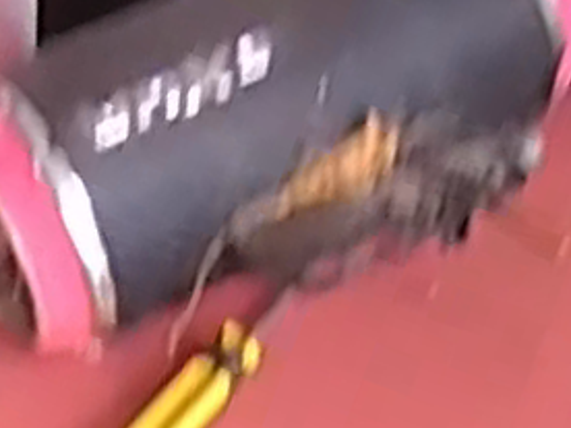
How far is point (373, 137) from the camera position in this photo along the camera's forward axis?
0.432 metres

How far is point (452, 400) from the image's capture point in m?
0.436

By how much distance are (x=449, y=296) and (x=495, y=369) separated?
0.092 ft

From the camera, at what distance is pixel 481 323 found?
0.450 meters

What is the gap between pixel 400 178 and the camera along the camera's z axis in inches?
17.03

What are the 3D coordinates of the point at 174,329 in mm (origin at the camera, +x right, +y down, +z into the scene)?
(-33, 34, 442)

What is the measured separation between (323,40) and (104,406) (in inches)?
4.93

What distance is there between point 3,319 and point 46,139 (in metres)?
0.075

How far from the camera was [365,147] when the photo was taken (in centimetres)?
43.2

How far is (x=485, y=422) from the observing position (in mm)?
432

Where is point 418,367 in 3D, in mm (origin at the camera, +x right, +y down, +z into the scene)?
(39, 45, 442)

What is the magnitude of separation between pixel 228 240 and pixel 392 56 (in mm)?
76

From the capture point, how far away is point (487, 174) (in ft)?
1.450

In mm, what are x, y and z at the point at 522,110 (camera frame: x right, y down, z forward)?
(74, -32, 474)

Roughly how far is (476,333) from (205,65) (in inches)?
4.50

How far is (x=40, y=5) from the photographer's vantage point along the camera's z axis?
18.04 inches

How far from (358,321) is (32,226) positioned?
0.102 metres

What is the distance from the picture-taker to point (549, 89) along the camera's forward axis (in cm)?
47.8
